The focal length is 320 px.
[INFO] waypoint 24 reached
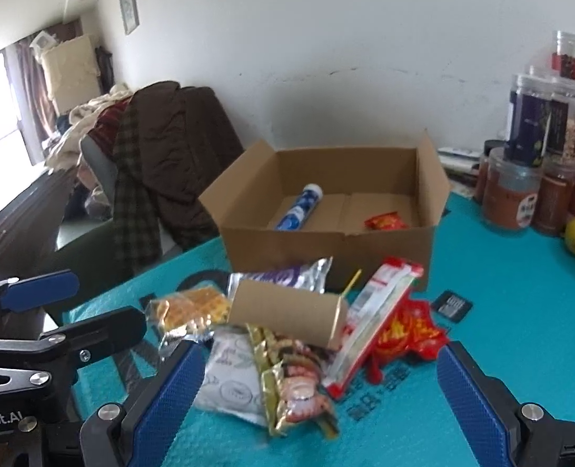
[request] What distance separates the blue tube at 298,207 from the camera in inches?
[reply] 18.5 in
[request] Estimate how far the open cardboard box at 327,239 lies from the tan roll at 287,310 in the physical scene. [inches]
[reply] 3.5 in
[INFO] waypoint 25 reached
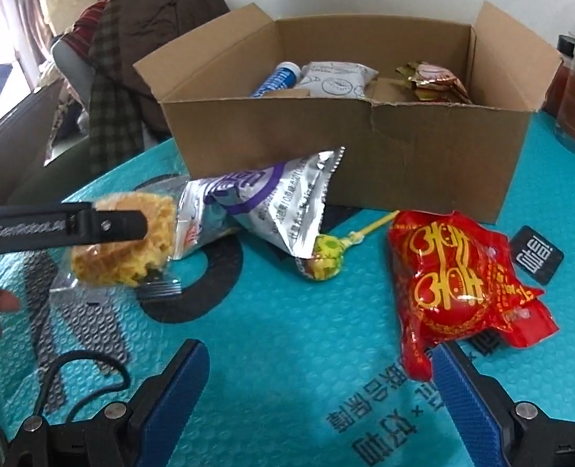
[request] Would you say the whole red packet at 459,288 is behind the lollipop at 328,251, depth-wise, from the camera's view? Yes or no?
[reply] no
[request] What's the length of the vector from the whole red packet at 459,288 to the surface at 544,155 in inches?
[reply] 8.6 in
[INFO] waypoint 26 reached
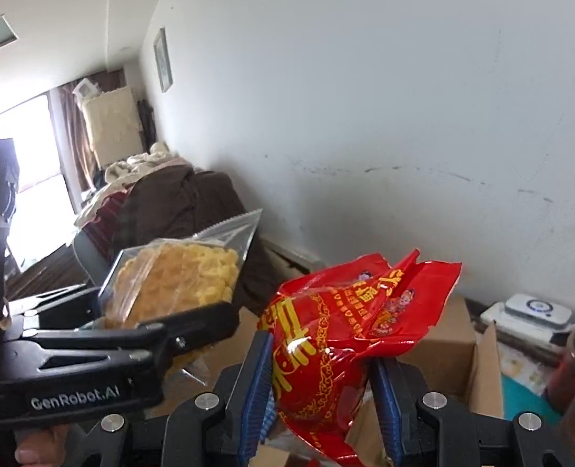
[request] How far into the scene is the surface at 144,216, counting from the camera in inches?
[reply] 28.4 in
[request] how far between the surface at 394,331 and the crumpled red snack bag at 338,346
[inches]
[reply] 0.7 in
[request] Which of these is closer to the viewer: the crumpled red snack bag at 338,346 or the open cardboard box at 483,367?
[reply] the crumpled red snack bag
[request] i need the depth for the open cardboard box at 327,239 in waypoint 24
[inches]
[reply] 12.5 in
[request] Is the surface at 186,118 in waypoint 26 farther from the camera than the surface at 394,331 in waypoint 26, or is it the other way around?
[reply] the surface at 186,118 in waypoint 26
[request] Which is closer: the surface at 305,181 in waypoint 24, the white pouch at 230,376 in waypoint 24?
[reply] the white pouch at 230,376 in waypoint 24
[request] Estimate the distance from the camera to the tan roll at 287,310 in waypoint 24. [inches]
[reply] 10.3 in
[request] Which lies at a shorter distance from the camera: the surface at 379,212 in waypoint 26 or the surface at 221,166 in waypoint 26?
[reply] the surface at 379,212 in waypoint 26
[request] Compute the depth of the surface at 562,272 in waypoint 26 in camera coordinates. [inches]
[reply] 12.4 in
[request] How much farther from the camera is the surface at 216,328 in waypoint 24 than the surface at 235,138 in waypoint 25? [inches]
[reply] 4.2 in
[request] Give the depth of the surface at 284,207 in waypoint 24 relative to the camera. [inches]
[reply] 21.3 in
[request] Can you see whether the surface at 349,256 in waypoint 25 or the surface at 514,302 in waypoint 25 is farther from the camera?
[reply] the surface at 349,256 in waypoint 25
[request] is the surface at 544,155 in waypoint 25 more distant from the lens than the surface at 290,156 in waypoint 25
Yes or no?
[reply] yes
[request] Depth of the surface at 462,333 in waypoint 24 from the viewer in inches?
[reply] 10.9 in
